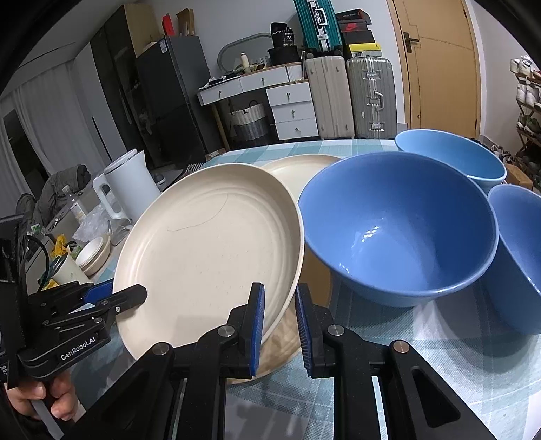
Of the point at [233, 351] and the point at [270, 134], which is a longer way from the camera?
point at [270, 134]

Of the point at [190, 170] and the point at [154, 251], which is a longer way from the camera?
point at [190, 170]

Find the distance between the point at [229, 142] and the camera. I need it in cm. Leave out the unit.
236

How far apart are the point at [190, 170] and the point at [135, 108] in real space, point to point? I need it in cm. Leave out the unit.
130

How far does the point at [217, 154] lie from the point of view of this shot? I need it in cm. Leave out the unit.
216

